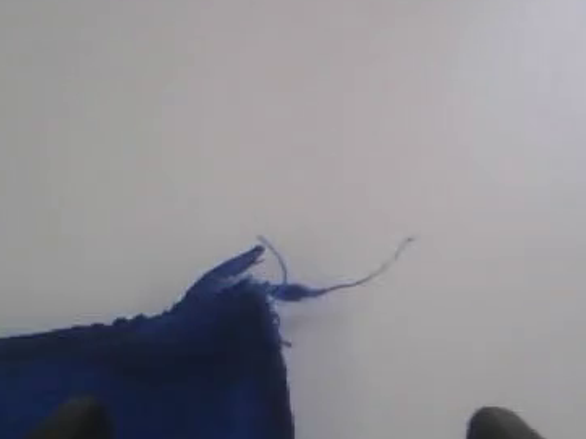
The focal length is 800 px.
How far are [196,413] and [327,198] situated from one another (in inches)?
2.54

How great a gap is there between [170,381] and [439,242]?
0.077 meters

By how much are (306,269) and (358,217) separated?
20 millimetres

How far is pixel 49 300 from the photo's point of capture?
0.195 meters

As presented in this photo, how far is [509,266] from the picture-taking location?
0.205 metres

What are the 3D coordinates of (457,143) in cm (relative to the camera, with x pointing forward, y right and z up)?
(21.6, 4.4, 2.0)

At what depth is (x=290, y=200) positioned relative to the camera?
0.208 metres

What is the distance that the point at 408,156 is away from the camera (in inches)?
8.41

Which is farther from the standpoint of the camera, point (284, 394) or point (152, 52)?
point (152, 52)

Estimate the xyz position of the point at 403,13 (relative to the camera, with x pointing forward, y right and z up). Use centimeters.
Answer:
(22.9, 3.1, 5.8)

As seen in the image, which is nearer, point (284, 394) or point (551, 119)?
point (284, 394)

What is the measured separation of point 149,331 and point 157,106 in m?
0.062

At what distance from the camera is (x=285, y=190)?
0.685ft

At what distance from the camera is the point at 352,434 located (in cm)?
18.9

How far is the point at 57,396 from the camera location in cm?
18.5

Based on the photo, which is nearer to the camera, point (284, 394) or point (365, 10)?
point (284, 394)

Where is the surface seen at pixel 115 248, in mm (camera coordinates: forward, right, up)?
(201, -45, -7)

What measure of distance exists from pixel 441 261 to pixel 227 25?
8.8 centimetres

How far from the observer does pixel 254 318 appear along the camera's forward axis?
19.3 cm

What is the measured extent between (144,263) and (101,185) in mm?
24

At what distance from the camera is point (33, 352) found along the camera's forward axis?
189mm
